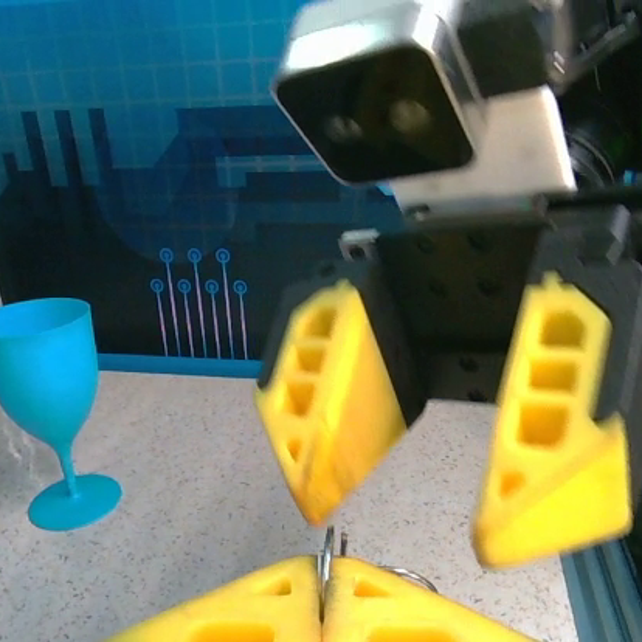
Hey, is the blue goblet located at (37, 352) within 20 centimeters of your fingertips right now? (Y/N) N
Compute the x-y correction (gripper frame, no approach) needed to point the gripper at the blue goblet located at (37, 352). left: 19.4 centimeters / down: 10.1 centimeters
